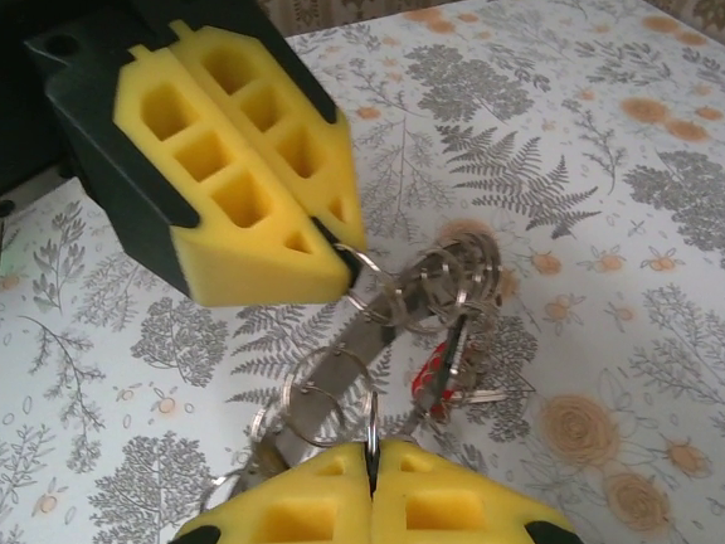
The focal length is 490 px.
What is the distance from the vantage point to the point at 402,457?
0.270ft

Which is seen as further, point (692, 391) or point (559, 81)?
point (559, 81)

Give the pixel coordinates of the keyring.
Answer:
(361, 344)

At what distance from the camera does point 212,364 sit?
0.971 ft

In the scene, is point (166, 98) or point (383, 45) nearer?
point (166, 98)

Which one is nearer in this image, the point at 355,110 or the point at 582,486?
the point at 582,486

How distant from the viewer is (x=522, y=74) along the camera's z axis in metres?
0.490

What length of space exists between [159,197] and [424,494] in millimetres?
72

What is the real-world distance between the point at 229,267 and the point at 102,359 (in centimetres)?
24.2

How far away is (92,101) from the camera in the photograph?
0.313ft

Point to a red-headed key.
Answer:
(431, 370)

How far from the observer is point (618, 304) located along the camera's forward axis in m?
0.312

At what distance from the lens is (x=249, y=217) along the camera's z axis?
114 mm

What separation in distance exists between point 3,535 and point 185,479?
0.294 feet

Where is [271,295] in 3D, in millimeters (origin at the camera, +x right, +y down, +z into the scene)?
(-22, 6, 117)

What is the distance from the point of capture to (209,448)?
26.3 cm

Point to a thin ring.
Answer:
[370, 419]

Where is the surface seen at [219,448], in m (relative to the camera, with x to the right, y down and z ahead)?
(-0.077, 0.095, 0.263)

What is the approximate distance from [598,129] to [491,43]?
175 mm

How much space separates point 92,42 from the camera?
10.1 cm
